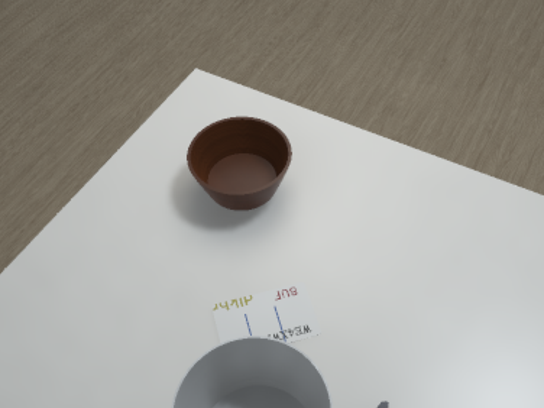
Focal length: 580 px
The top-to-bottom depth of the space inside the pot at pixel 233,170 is 38 millimeters.
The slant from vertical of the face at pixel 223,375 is 5°.
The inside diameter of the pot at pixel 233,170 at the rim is 95 millimeters.
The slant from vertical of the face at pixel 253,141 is 19°.
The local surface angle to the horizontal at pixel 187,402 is 87°.
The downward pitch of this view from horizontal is 52°.
